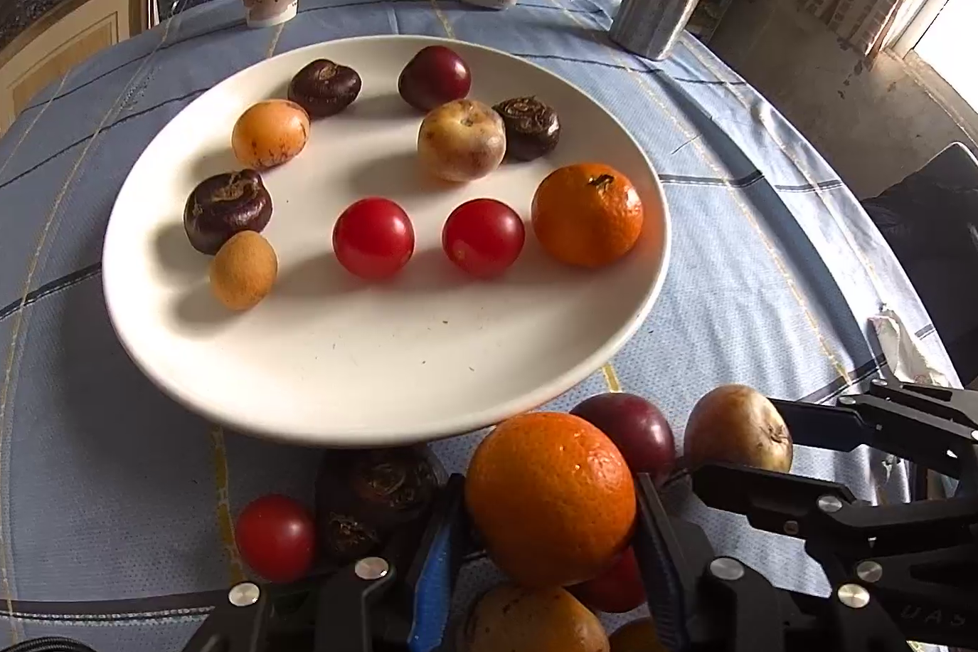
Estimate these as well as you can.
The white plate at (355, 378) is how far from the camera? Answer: The white plate at (355, 378) sits about 13.7 cm away.
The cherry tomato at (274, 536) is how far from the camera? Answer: The cherry tomato at (274, 536) sits about 10.1 cm away.
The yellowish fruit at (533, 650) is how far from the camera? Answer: The yellowish fruit at (533, 650) sits about 9.5 cm away.
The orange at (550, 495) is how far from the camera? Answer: The orange at (550, 495) sits about 9.3 cm away.
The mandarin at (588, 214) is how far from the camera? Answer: The mandarin at (588, 214) sits about 15.7 cm away.
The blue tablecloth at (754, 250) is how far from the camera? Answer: The blue tablecloth at (754, 250) sits about 25.1 cm away.
